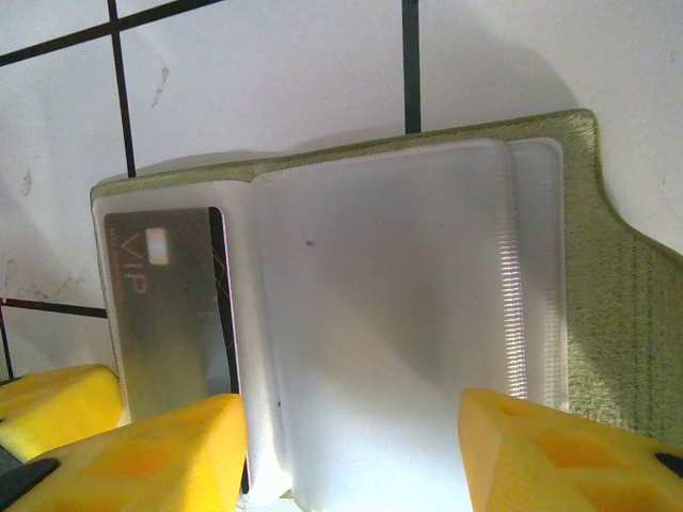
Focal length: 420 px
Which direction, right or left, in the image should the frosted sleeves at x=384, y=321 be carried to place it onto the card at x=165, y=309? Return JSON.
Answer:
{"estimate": "left"}
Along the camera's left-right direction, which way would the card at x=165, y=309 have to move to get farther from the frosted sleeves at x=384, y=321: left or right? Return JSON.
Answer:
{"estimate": "left"}
